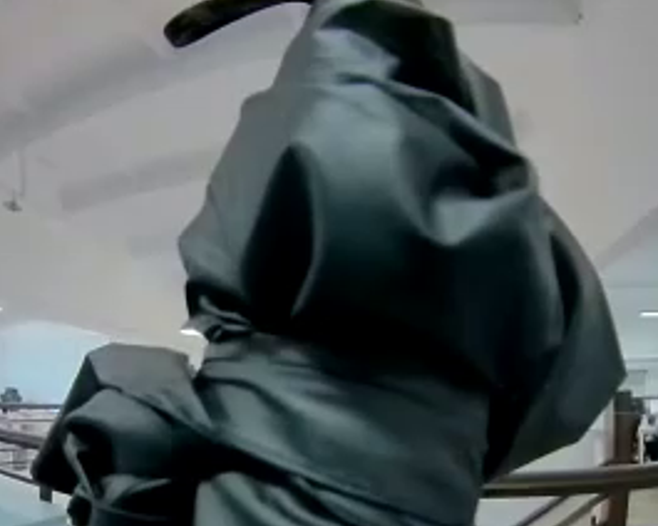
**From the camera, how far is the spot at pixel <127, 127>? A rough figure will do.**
310cm

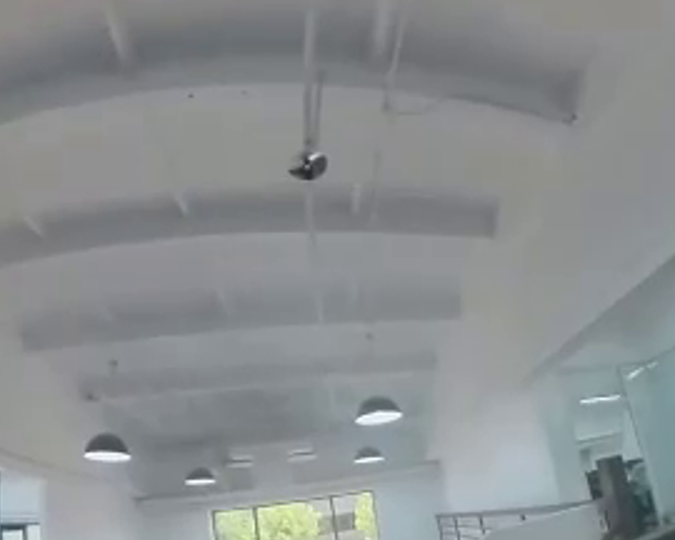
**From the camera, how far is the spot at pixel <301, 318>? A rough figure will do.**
464cm

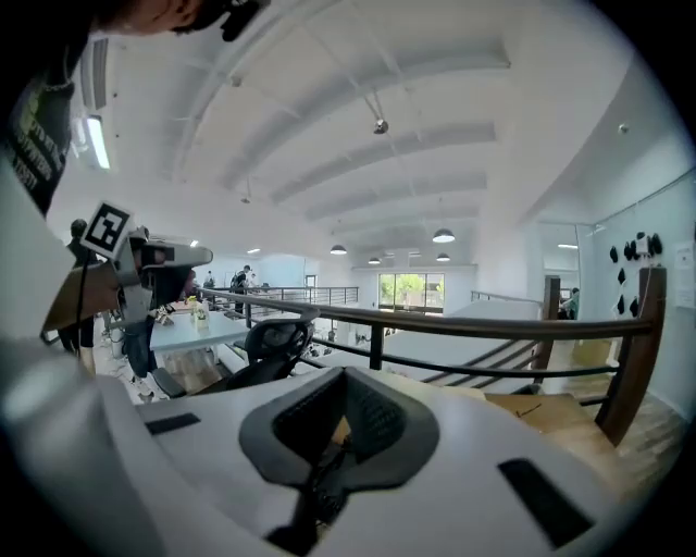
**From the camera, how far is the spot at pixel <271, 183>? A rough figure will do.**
342cm

